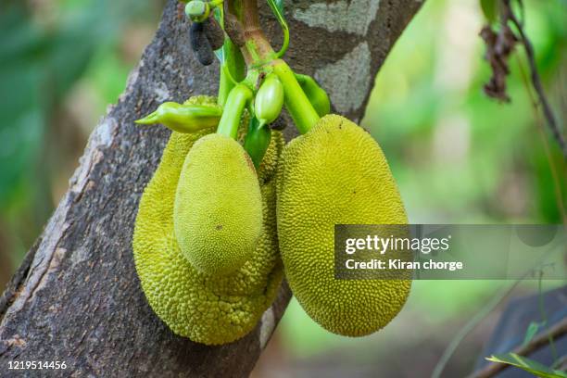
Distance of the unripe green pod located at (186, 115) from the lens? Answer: 1.65 m
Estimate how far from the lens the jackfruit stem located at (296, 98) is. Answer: 1.69 m
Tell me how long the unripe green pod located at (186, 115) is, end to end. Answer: 0.14 m
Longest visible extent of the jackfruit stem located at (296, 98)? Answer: 0.12 m
